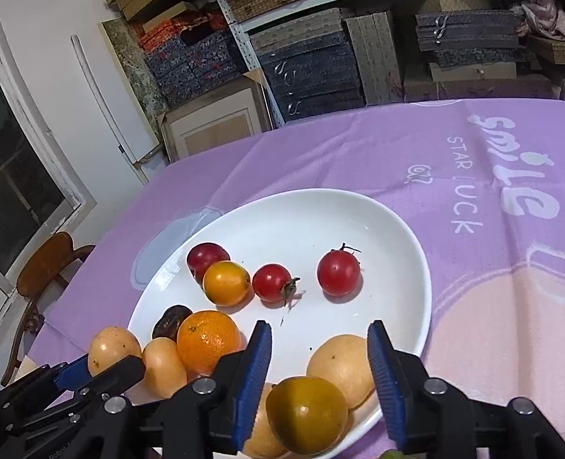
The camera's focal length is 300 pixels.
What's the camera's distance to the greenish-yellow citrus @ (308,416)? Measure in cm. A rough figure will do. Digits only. 11
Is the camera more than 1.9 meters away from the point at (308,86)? no
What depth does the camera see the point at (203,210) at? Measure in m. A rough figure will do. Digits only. 0.45
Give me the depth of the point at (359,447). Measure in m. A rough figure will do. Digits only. 0.13
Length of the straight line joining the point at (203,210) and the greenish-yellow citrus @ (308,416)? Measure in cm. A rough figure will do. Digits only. 38
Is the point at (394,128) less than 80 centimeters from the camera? yes
